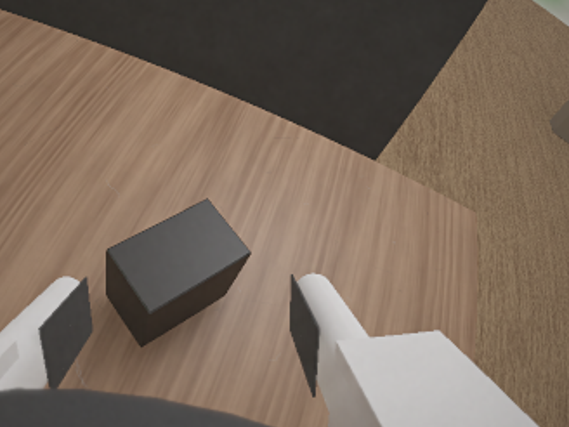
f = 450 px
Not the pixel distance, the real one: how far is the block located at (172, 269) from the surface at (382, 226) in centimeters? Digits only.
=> 18.0
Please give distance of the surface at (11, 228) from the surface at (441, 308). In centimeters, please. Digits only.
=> 28.4
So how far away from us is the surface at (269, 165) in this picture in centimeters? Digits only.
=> 31.7
